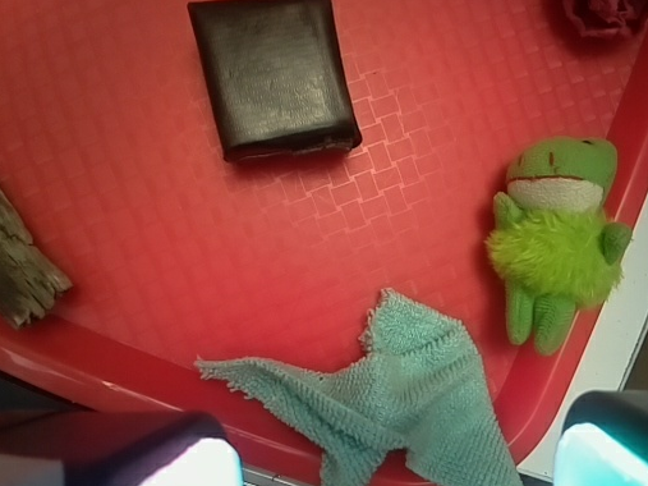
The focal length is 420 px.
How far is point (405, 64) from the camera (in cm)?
16.0
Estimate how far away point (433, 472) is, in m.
0.157
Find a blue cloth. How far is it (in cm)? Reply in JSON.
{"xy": [408, 400], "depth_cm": 15.5}
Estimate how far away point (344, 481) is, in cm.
15.6
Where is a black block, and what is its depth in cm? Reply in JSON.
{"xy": [272, 74], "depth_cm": 12.5}
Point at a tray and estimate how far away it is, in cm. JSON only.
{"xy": [147, 228], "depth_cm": 14.6}
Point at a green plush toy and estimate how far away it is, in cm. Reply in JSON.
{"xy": [560, 234], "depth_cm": 14.8}
